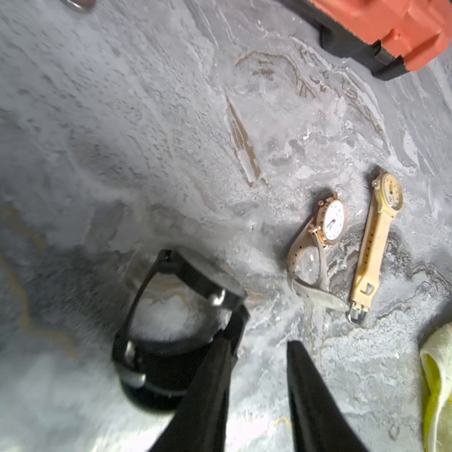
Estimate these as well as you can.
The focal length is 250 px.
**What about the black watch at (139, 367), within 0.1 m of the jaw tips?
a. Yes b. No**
a.

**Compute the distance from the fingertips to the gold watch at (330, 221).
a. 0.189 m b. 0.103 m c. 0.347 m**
b.

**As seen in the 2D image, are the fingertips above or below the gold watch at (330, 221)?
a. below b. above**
a.

